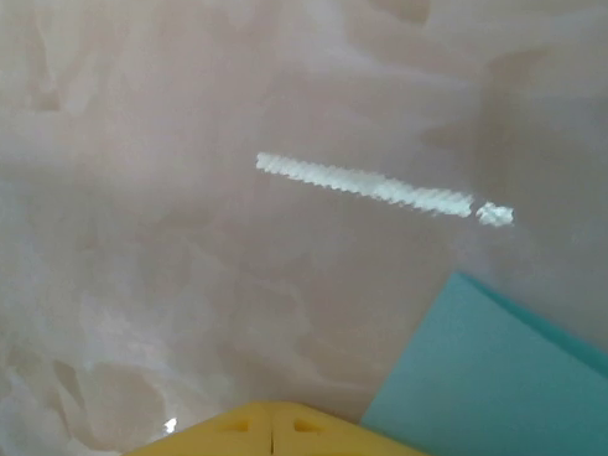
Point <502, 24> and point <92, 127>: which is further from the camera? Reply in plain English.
Depth comparison of point <502, 24> and point <92, 127>: the farther is point <92, 127>.
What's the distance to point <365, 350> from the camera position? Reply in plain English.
The distance from the camera to point <365, 350> is 8.5 centimeters.
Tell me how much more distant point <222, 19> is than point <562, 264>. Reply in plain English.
Measured from the camera, point <222, 19> sits behind point <562, 264> by 2.1 centimeters.
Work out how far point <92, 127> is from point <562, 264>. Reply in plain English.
The vector from point <92, 127> to point <562, 264> has a length of 9.8 centimeters.
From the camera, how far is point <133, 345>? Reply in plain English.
Point <133, 345> appears at a camera distance of 11.0 centimeters.
